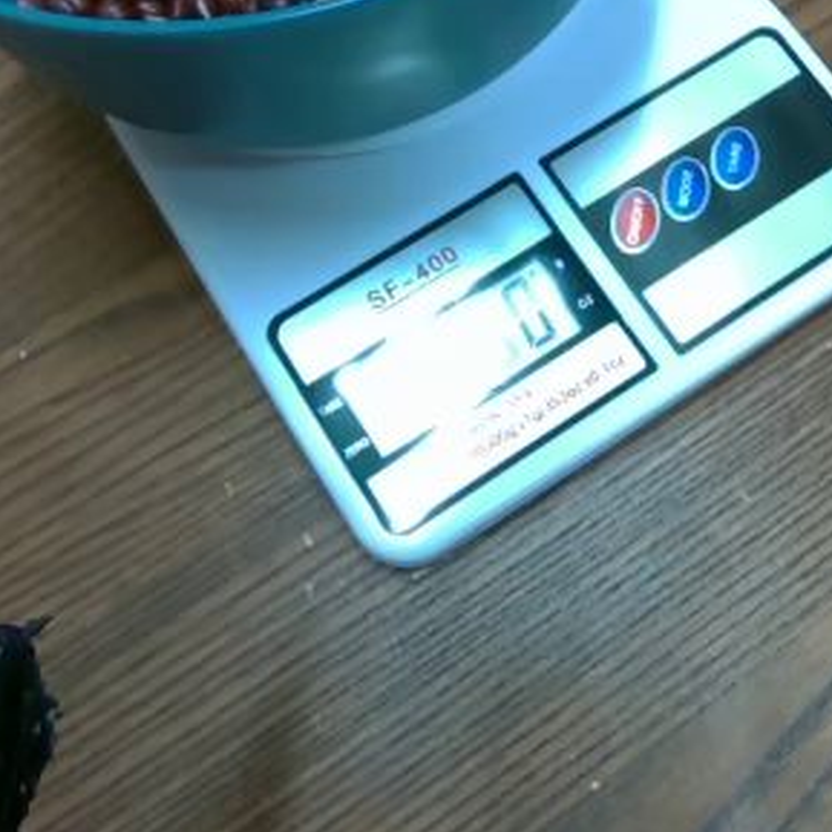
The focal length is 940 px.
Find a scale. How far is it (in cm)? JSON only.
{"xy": [490, 274], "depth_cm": 20.9}
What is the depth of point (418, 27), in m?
0.15
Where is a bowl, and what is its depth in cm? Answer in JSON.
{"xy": [318, 73], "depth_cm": 15.2}
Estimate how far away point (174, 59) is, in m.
0.14
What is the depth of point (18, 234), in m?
0.24
